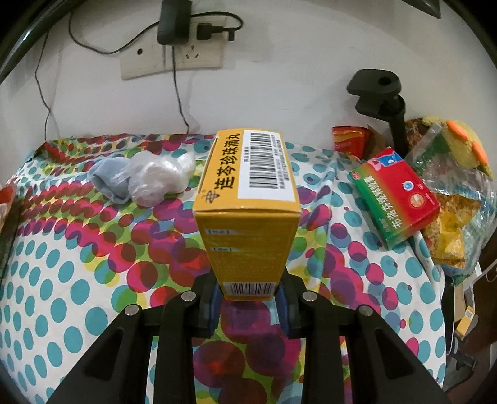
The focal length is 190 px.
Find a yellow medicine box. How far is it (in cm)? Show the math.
Position in the image: (248, 202)
Endpoints: (193, 215), (300, 215)
Size in pixels = 300 - 193 = 107 px
Real size ~ 2.9 cm
Distance = focal length * real size / size in pixels = 190 * 2.9 / 107 = 5.1 cm
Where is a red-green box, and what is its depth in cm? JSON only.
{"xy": [394, 202], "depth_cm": 15.6}
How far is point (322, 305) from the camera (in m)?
0.07
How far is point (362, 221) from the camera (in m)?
0.19
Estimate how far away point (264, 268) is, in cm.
7.0
